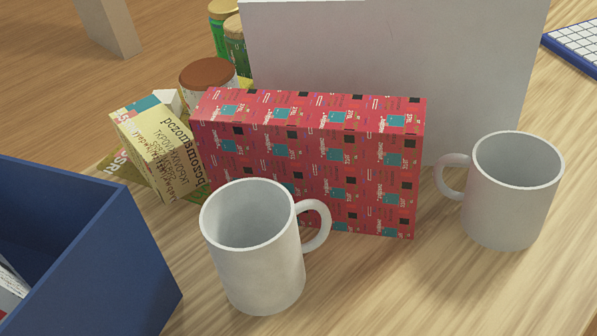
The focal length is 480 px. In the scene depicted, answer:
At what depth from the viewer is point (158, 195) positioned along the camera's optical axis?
616 millimetres

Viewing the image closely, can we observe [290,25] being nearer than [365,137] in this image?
No

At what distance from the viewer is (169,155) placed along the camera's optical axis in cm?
56.7

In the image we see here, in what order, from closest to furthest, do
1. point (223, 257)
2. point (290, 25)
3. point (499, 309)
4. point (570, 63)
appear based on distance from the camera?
1. point (223, 257)
2. point (499, 309)
3. point (290, 25)
4. point (570, 63)

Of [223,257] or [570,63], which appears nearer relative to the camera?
[223,257]

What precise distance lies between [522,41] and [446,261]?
232mm

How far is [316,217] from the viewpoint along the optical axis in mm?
540

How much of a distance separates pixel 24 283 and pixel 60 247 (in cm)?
9.7

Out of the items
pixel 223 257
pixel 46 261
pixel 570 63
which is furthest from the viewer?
pixel 570 63

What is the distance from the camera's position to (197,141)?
19.64 inches

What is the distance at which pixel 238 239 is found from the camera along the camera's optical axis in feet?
1.70

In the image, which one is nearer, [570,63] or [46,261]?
[46,261]

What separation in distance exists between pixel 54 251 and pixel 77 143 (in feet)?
4.40

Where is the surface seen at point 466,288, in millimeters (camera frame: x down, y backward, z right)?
(120, -482, 168)

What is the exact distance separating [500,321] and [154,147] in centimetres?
41.4

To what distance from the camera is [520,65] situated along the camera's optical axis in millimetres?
490

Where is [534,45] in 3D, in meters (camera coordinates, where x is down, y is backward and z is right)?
(-0.120, -0.472, 0.231)

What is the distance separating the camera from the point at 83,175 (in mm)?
406

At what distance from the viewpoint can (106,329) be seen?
0.40 m

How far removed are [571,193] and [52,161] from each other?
5.436ft

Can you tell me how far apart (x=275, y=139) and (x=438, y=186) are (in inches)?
7.66

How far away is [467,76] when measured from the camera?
0.51 m

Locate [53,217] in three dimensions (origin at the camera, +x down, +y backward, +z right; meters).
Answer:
(0.049, -0.483, -0.245)
